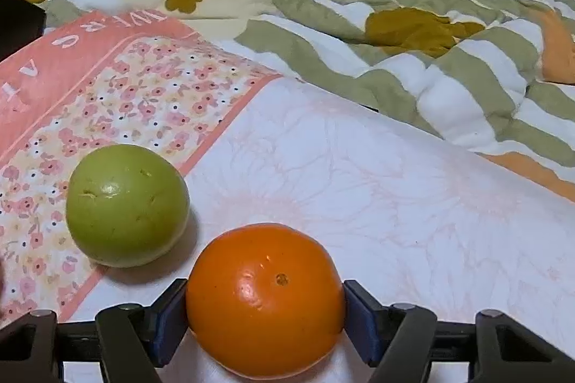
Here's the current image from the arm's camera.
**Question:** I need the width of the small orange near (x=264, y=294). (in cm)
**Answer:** 5.1 centimeters

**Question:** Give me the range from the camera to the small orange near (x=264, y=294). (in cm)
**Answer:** 11.7 centimeters

